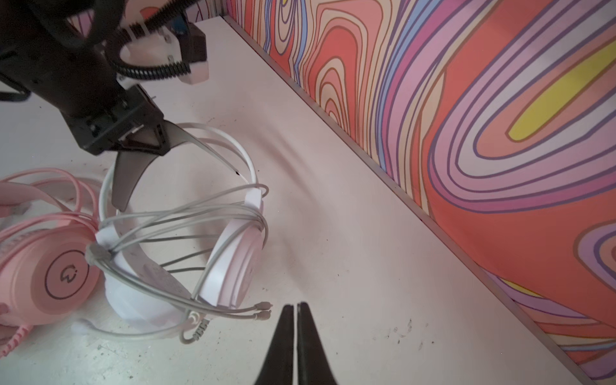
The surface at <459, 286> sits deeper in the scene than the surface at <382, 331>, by 5.4 cm.
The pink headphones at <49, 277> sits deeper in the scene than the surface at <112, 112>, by 3.9 cm.
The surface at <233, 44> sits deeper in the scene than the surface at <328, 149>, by 9.7 cm.
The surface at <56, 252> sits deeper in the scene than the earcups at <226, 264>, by 4.3 cm.
